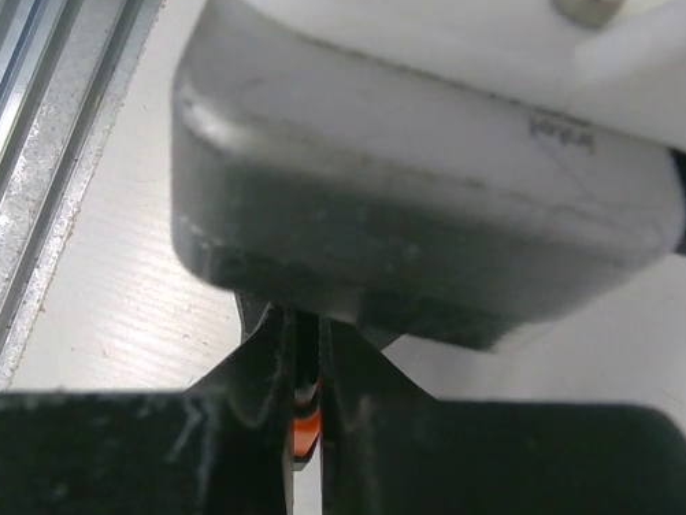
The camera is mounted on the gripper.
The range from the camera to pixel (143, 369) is 0.23 meters.
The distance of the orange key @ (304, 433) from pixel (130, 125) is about 0.17 meters.
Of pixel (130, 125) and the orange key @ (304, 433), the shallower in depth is the orange key @ (304, 433).
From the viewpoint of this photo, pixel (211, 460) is 0.03 meters away.
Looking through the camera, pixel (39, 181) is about 0.24 meters away.
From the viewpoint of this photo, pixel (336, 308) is 0.05 meters away.
